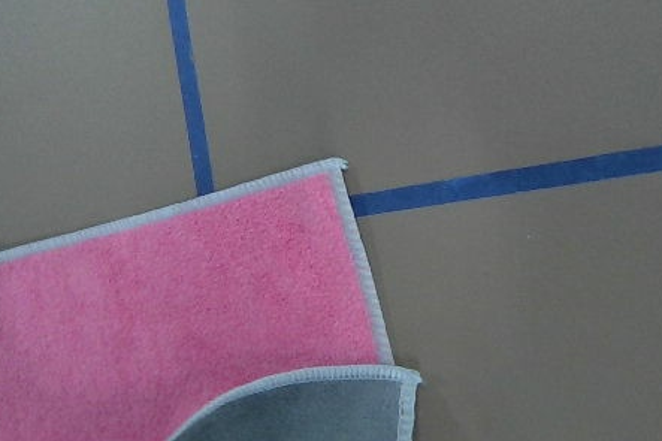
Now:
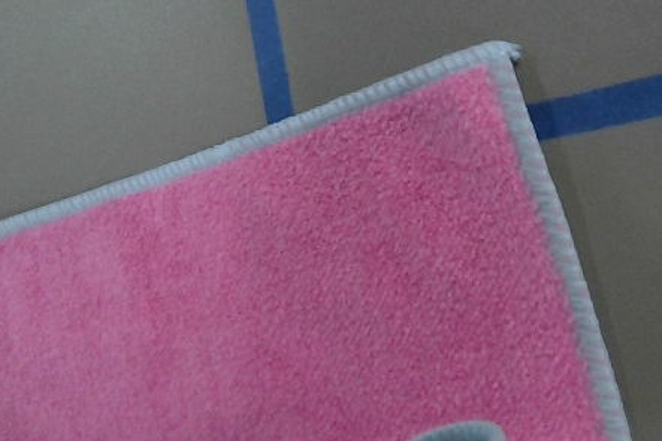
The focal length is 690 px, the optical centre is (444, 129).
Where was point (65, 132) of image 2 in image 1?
[59, 190]
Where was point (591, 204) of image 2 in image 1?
[383, 255]
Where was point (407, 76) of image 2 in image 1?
[282, 175]
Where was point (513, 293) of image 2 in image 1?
[339, 305]
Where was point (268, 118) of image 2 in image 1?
[197, 192]
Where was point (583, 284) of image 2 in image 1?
[377, 301]
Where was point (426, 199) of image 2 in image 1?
[291, 249]
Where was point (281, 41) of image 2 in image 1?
[207, 143]
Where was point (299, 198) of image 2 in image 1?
[216, 243]
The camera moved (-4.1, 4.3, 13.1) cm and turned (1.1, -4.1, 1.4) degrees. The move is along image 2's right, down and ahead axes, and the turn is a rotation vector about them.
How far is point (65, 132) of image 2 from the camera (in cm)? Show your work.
Same point in image 1: (59, 190)
Lens distortion: small
Without the rotation = (59, 190) rotated by (-1.1, 4.1, -1.4) degrees = (122, 209)
Disparity in y = 209 - 132 = 77 px
Pixels from centre = 209 - 129 = 80 px
Depth = (focal length * move down - pixels from centre * move ahead) / disparity = (690 * 4.3 - 80 * 13.1) / 77 = (2967 - 1048) / 77 = 1919 / 77 = 24.9 cm
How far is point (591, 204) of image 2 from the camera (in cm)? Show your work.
Same point in image 1: (383, 255)
Lens distortion: small
Without the rotation = (383, 255) rotated by (-1.1, 4.1, -1.4) degrees = (436, 269)
Disparity in x = 436 - 591 = -155 px
Pixels from centre = 436 - 444 = -8 px
Depth = (focal length * move right - pixels from centre * move ahead) / disparity = (690 * (-4.1) - (-8) * 13.1) / (-155) = (-2829 - (-104.8)) / (-155) = -2724.2 / (-155) = 17.6 cm
